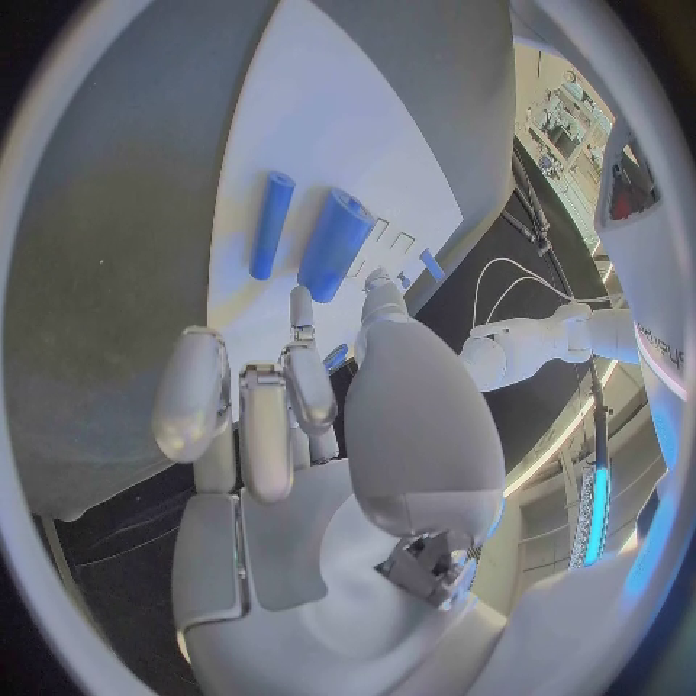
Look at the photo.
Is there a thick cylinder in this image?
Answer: yes
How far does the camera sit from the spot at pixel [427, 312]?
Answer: 790 millimetres
